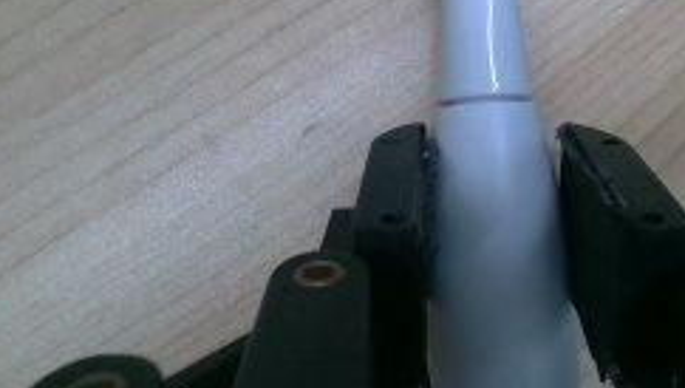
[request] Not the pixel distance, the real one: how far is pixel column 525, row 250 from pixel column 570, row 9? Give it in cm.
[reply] 5.3 centimeters
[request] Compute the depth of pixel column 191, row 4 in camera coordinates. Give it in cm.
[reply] 11.7 centimeters
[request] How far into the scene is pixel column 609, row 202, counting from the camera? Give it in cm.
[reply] 7.1 centimeters
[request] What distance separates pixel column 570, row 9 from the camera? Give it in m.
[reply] 0.109 meters
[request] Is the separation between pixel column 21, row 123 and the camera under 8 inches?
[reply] Yes
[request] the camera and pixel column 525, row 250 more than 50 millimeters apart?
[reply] Yes
